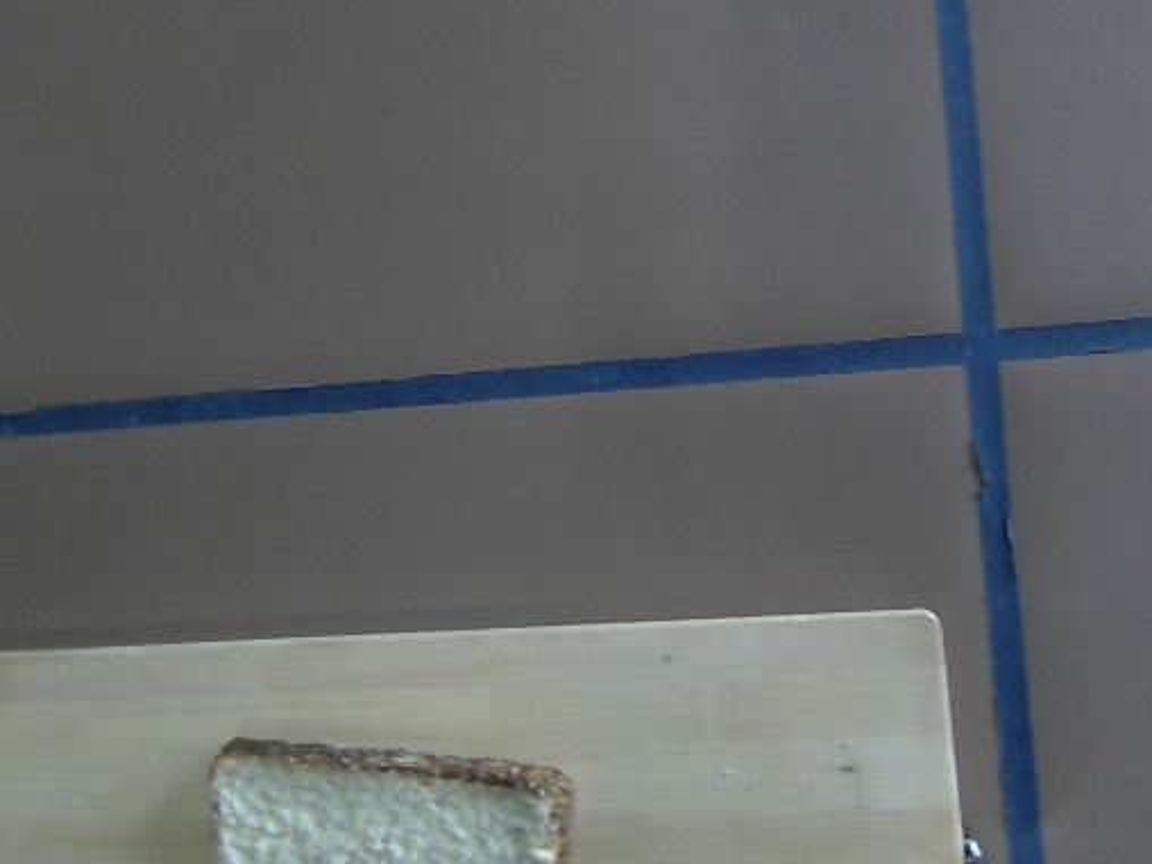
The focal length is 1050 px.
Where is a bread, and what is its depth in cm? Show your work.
Position in the image: (379, 860)
Edges: (217, 855), (562, 860)
Size in the image = sqrt((562 - 217)^2 + (860 - 855)^2) = 345 px
Actual size: about 11.1 cm
Depth = focal length * actual size / size in the image = 1050 * 11.1 / 345 = 33.8 cm
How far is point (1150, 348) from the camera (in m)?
0.321
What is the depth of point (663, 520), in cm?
33.7
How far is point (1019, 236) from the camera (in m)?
0.330
